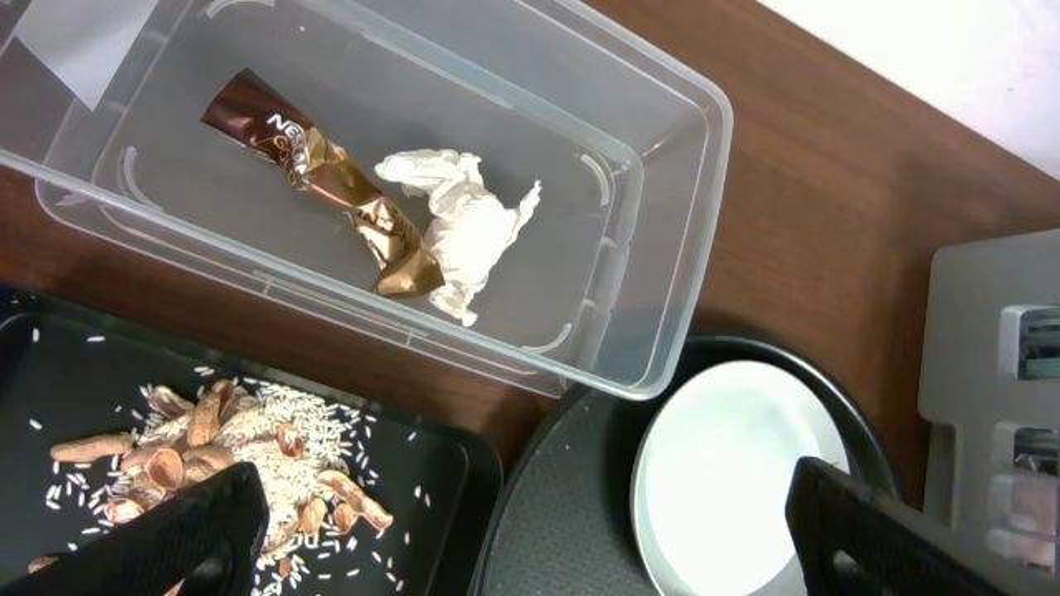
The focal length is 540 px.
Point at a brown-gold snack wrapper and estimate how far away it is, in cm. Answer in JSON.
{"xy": [252, 115], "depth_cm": 27.5}
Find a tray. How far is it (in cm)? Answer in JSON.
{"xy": [72, 378], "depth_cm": 26.6}
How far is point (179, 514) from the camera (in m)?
0.074
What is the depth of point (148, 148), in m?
0.294
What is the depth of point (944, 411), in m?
0.452
